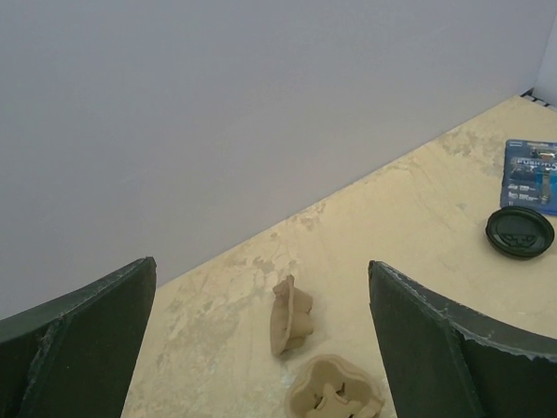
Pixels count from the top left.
Give me the direct distance from the surface at <376, 102> to the surface at <304, 85>. In cm, please. Roughly is fine. Just the number. 16
Give me the direct distance from the surface at <43, 402> to the surface at <148, 148>. In cm, please. Roughly is fine. Just the number. 50
Give me the direct distance from the surface at <192, 99> to the surface at <362, 154>. In cm, please. Roughly is fine. Just the number. 37
What's the distance to the surface at <148, 148> from the camera position in cm? Roughly is fine. Just the number. 54
What's the distance from my viewpoint to the surface at <192, 99> in cm? Roughly is fine. Just the number. 52
Which is closer to where the photo was taken from, the surface at <139, 253> or the surface at <43, 402>? surface at <43, 402>
What depth does the camera see the surface at <362, 154> at in cm? Roughly is fine. Just the number. 73
camera to the surface at <376, 102> distance pls
In cm, please. Roughly is fine. Just the number. 67
